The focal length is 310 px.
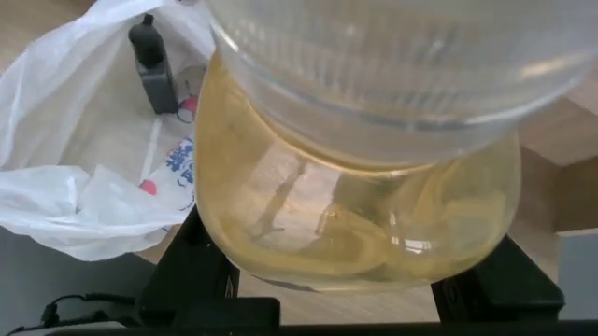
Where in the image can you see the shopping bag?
(64, 195)

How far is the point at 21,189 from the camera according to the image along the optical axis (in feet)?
1.014

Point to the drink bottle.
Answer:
(363,168)

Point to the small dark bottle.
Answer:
(153, 69)

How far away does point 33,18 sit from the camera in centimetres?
37.7
